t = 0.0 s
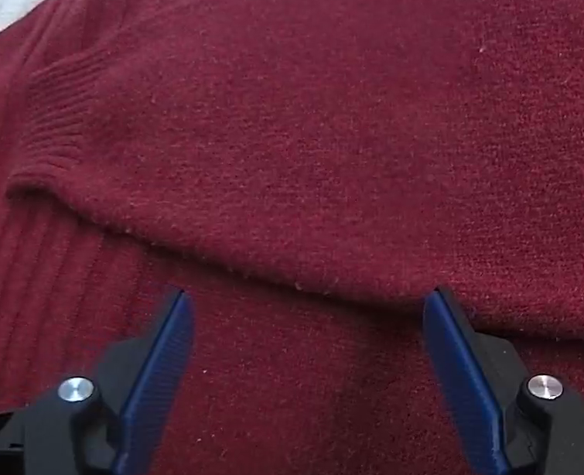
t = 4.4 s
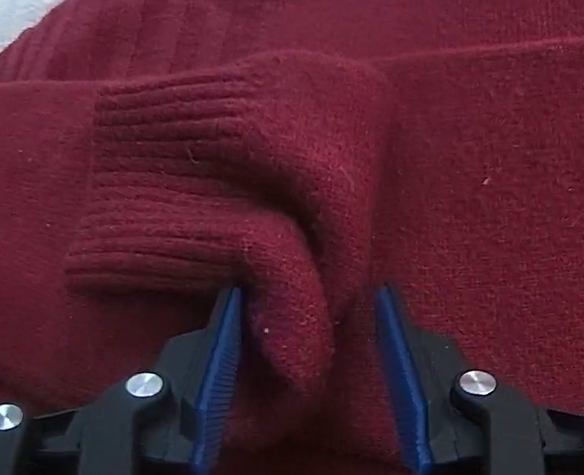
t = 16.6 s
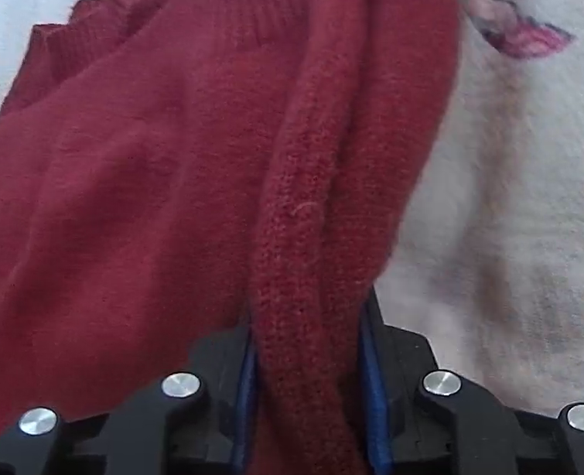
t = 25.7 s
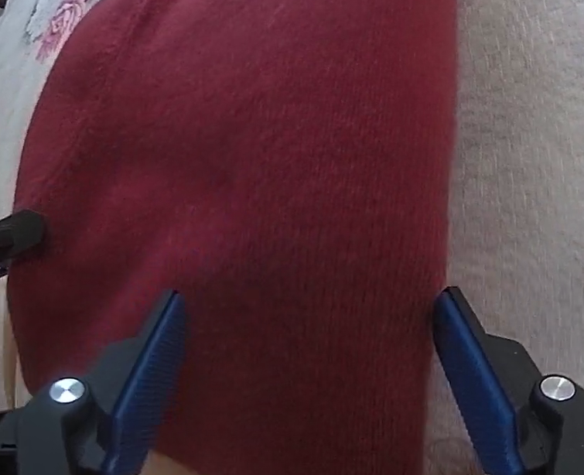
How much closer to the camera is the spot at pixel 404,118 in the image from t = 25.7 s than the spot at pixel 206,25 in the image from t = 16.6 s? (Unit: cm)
7.1
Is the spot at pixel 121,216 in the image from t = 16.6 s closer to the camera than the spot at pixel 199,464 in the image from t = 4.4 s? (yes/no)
no
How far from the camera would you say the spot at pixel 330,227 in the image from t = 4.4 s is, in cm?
12.8
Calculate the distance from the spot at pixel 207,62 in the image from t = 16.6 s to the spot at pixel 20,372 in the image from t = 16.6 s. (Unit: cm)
19.2
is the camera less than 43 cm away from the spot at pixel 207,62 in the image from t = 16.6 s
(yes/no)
yes
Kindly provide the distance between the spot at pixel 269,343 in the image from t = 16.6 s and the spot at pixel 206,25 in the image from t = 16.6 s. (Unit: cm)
15.5
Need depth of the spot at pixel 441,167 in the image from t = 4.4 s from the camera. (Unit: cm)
14.0
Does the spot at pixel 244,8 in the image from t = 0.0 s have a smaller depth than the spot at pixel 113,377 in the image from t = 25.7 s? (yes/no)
no
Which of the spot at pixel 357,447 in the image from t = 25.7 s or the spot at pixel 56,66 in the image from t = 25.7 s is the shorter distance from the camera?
spot at pixel 357,447 in the image from t = 25.7 s
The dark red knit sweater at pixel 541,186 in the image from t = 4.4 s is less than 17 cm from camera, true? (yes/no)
yes
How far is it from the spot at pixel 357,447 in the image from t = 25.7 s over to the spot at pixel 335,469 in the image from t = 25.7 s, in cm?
1.1
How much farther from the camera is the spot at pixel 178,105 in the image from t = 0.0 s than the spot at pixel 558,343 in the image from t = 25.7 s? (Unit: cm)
5.0
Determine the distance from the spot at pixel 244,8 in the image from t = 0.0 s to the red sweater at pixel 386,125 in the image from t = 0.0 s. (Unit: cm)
8.6
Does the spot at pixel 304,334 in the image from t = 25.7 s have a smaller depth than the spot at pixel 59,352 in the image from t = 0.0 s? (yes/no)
yes
